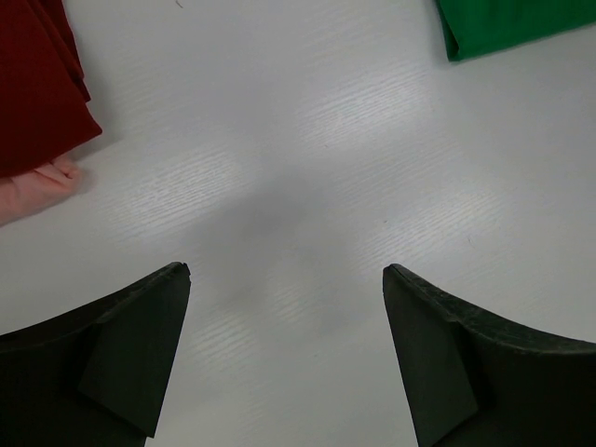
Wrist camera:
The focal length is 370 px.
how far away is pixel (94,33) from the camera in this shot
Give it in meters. That's 0.255m.
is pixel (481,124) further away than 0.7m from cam No.
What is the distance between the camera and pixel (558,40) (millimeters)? It's 324mm away.
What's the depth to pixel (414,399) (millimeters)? Its depth is about 111mm.
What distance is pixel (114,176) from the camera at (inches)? 10.4in.
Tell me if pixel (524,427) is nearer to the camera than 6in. Yes.
